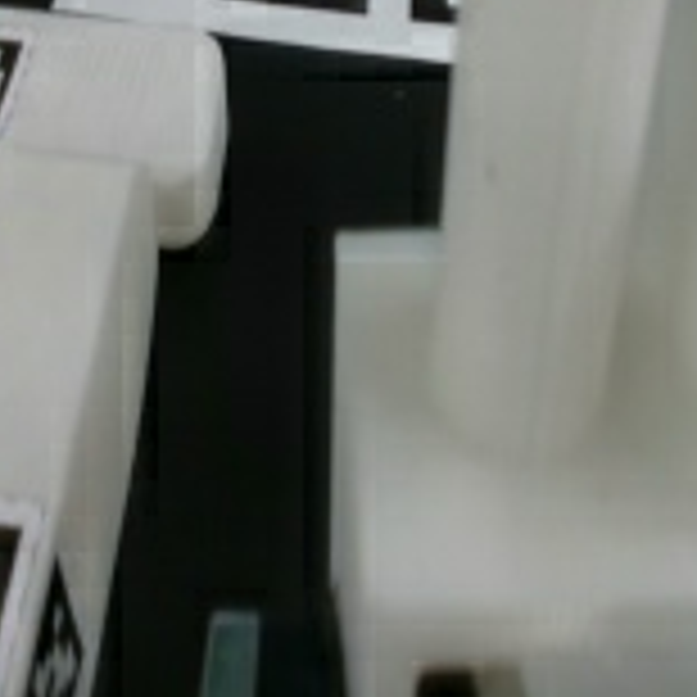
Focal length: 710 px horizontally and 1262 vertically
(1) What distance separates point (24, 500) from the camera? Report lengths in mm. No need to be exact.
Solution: 120
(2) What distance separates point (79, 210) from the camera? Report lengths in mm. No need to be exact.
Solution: 148
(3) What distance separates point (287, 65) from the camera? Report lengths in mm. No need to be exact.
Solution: 215
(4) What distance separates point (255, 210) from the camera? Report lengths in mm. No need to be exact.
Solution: 191
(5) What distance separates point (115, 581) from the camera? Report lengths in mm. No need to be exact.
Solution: 148
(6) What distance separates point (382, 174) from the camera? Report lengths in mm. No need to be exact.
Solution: 198
